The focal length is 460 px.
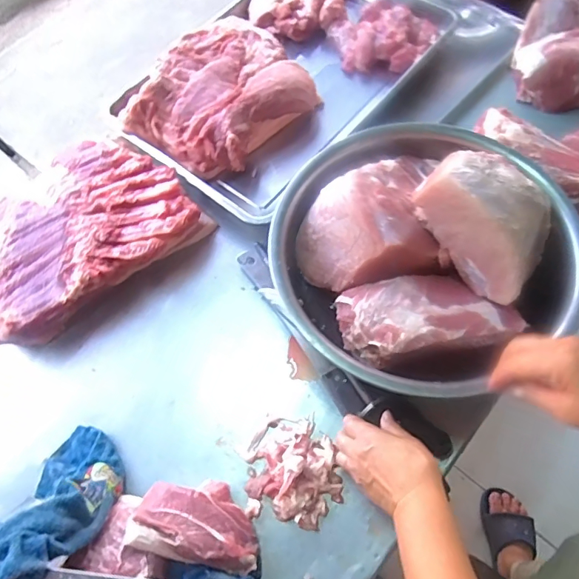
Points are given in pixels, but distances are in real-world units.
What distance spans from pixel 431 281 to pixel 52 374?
53.2 cm

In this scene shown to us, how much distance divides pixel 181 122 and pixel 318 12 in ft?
1.203

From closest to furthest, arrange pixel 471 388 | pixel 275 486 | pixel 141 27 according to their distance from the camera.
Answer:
pixel 471 388
pixel 275 486
pixel 141 27

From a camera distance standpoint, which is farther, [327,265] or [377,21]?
[377,21]

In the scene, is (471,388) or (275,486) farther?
(275,486)

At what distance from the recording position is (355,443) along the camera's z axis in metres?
0.489

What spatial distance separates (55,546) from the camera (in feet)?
1.468

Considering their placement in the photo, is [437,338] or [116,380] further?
[116,380]

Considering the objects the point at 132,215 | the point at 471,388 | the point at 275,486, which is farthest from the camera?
the point at 132,215

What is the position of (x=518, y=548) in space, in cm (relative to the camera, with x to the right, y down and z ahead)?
(50.8, 57.4, 101.0)

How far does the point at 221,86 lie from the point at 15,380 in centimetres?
54.1

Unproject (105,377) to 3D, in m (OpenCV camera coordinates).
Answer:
(-0.253, 0.121, 0.633)

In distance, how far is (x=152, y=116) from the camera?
2.473 feet

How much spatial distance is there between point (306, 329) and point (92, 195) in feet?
1.317

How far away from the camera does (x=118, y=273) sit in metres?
0.651

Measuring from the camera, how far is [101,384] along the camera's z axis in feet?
2.066

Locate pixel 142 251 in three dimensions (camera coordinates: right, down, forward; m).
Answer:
(-0.210, -0.055, 0.656)

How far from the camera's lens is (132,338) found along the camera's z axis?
0.653 meters

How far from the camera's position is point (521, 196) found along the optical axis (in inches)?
20.84

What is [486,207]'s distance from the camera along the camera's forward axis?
1.648 feet

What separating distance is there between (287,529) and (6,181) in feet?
5.931

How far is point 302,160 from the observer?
0.874 meters

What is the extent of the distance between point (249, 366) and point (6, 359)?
352 millimetres
